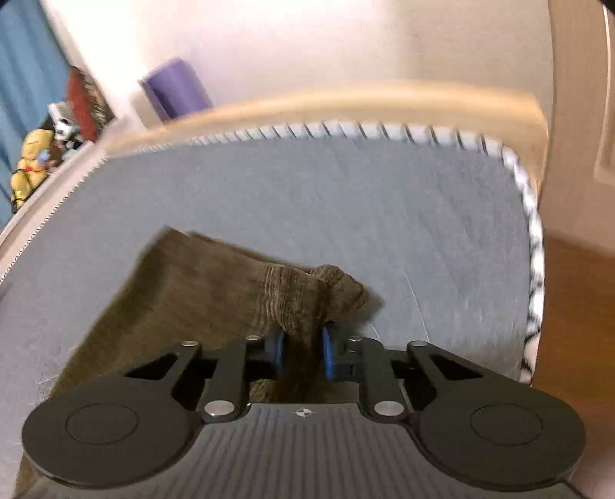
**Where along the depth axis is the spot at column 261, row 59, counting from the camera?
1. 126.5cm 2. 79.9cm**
2

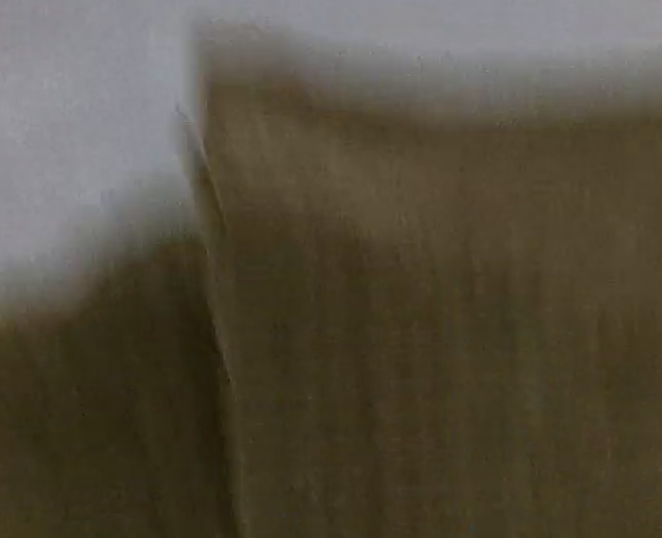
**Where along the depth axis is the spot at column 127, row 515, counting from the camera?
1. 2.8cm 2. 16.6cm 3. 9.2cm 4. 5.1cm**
2

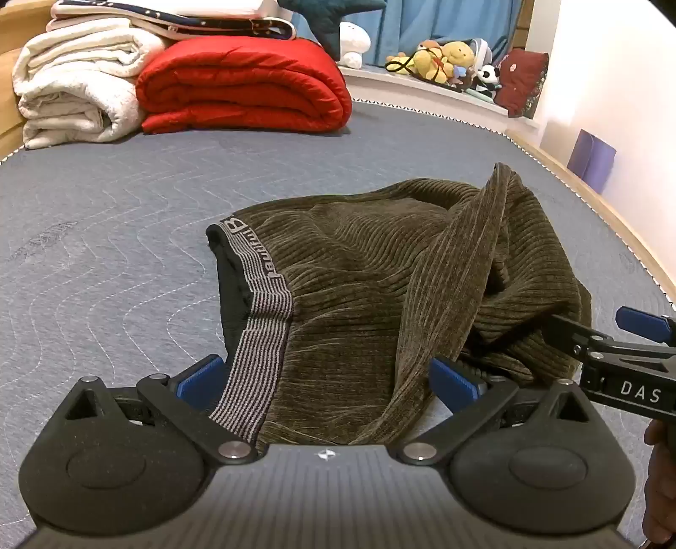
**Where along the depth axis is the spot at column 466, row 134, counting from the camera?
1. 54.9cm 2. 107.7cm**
2

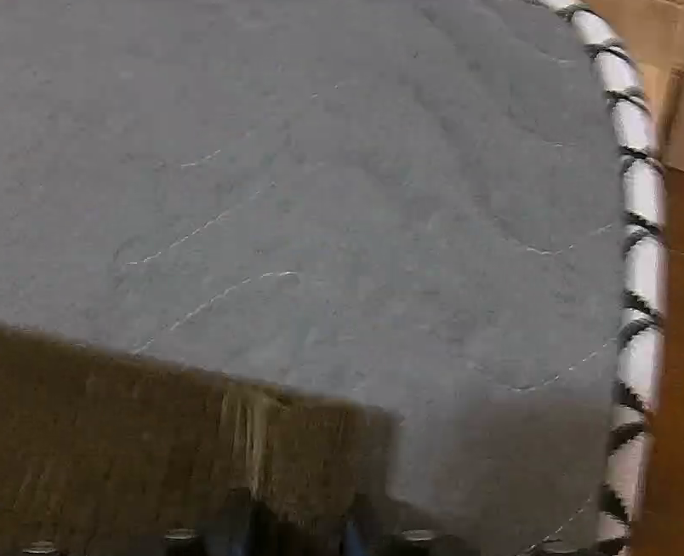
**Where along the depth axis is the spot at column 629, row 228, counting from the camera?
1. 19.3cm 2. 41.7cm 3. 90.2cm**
1

